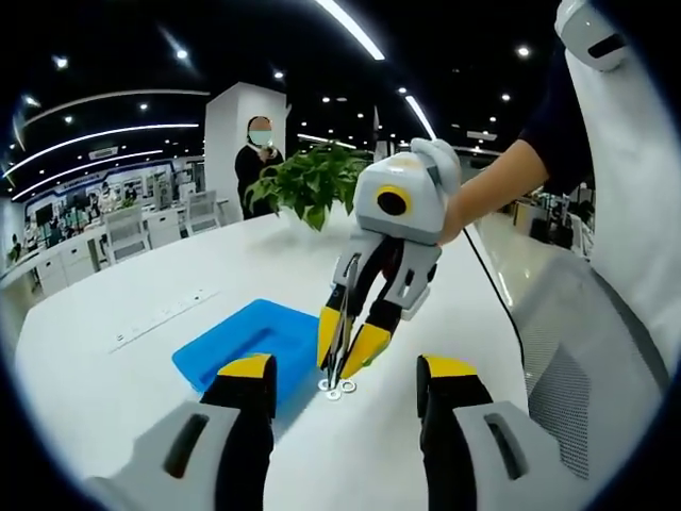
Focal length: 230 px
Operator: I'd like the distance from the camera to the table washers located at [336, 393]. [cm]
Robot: about 22.1 cm
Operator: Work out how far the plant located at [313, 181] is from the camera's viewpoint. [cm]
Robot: about 59.8 cm
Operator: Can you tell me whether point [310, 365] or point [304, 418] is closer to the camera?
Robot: point [304, 418]
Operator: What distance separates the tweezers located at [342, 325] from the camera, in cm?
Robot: about 16.6 cm
